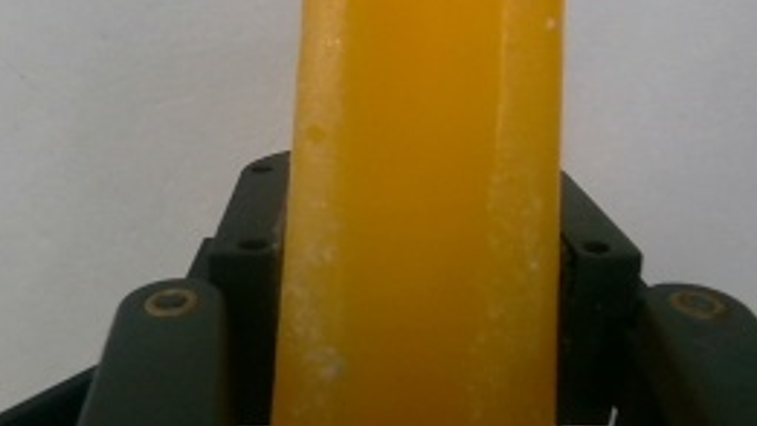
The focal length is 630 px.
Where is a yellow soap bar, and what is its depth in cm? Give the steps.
Location: (419, 297)
Edges: (287, 216), (557, 224)
Apparent size = √((557 − 287)² + (224 − 216)²) = 270 px
True size ≈ 3.3 cm
Depth = focal length × true size ÷ apparent size = 630 × 3.3 ÷ 270 = 7.7 cm
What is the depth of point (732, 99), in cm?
13.7
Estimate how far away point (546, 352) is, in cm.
7.3
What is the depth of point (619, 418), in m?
0.081
